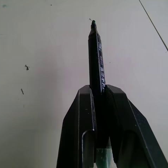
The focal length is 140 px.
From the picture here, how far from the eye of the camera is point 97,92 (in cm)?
8.5

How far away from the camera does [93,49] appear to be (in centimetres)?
9.6

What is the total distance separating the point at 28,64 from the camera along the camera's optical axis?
0.480 ft

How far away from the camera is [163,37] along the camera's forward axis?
0.733ft

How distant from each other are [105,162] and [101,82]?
45 millimetres

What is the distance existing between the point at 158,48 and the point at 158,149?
190 millimetres

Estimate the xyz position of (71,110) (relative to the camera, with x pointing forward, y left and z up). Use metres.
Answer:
(0.068, 0.006, -0.013)

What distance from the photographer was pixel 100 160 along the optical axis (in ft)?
0.241

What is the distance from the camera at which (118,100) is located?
0.069m

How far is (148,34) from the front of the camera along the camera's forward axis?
0.718 feet

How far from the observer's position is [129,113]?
6.5cm

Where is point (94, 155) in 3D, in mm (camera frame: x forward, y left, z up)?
(63, -5, -33)

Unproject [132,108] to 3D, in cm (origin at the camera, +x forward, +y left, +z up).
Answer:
(6.7, -2.3, -1.2)

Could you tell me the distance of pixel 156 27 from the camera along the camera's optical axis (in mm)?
230

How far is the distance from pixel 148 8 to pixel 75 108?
10.32 inches
